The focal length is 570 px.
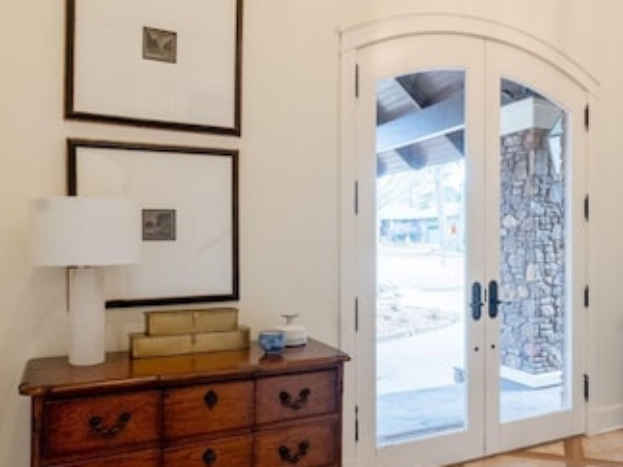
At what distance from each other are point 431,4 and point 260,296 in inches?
81.6

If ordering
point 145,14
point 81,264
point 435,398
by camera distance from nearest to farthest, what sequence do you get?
point 81,264, point 145,14, point 435,398

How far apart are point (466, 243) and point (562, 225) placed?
37.1 inches

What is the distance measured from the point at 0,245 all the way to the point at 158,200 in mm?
669

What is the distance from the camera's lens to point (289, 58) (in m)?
3.15

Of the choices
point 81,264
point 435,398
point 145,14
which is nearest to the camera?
point 81,264

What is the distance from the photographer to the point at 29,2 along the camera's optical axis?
106 inches

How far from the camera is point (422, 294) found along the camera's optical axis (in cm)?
351

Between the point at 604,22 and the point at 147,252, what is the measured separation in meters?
3.64

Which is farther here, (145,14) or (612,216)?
(612,216)

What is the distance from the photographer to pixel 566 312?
3945 millimetres

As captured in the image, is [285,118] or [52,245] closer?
[52,245]

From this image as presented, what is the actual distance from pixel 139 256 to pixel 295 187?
951 mm

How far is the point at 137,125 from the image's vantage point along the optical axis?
2.82 meters

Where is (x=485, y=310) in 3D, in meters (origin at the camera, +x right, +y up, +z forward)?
(1.15, -0.51, 3.61)

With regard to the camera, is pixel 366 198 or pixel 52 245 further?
pixel 366 198

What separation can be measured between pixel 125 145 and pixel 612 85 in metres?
3.46

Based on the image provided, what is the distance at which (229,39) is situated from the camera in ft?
9.84

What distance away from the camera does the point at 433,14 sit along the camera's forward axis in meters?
3.48

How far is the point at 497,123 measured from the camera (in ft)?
12.0

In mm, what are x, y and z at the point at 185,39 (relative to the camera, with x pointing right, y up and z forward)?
(-602, 955, 2917)

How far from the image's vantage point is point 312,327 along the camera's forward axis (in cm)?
318

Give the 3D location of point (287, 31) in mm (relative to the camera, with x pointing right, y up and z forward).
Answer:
(-114, 1095, 3149)
